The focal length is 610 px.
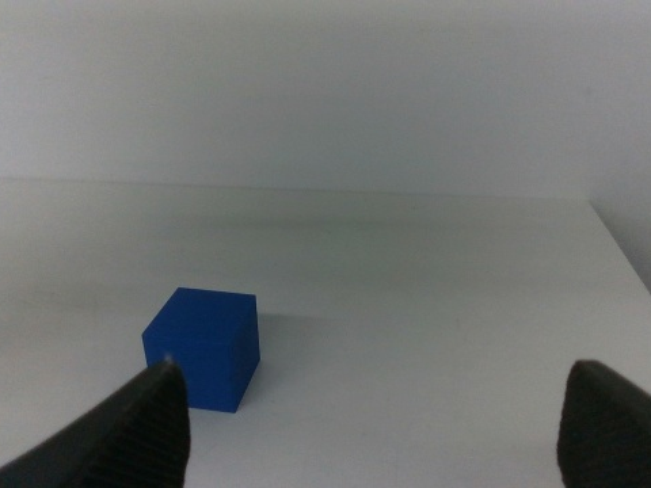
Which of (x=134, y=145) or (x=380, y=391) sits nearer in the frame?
(x=380, y=391)

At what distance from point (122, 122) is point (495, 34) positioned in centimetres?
37.6

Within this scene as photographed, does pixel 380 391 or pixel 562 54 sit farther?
pixel 562 54

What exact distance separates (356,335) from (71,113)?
0.401 metres

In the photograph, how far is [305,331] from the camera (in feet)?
1.406

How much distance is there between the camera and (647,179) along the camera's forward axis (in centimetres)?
61.0

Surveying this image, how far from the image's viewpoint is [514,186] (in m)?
0.626

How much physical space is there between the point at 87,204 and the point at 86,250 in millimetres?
101

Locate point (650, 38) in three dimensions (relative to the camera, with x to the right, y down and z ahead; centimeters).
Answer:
(29.2, -18.5, 55.0)

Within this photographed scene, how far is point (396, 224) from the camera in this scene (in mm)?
585

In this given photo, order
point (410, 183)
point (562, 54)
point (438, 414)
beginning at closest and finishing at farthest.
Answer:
1. point (438, 414)
2. point (562, 54)
3. point (410, 183)

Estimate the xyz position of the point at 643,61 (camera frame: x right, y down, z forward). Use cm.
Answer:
(29.1, -16.7, 55.9)

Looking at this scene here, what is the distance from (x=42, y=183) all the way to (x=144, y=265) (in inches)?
9.16

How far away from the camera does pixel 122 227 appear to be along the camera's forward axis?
1.882 ft

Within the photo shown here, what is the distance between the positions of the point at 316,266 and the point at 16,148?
37.0 centimetres

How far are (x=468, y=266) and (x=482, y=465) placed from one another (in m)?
0.218

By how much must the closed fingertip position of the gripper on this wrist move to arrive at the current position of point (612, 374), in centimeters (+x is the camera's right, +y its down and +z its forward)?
(4.1, -1.0, -1.2)

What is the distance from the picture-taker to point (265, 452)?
330mm

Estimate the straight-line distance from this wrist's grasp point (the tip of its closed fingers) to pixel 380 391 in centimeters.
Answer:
26.3

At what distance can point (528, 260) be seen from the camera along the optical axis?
524mm

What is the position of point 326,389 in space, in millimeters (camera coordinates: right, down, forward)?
(0, 89, 374)

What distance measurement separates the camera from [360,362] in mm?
398

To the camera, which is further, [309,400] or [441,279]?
[441,279]

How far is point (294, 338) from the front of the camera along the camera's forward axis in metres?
0.422

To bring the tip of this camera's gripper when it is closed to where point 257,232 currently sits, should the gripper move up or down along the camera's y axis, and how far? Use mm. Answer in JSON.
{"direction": "up", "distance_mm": 43}

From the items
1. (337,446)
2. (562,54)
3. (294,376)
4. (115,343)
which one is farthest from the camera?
(562,54)

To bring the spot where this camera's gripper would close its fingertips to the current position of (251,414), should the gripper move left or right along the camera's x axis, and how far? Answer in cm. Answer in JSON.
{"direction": "left", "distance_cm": 5.2}
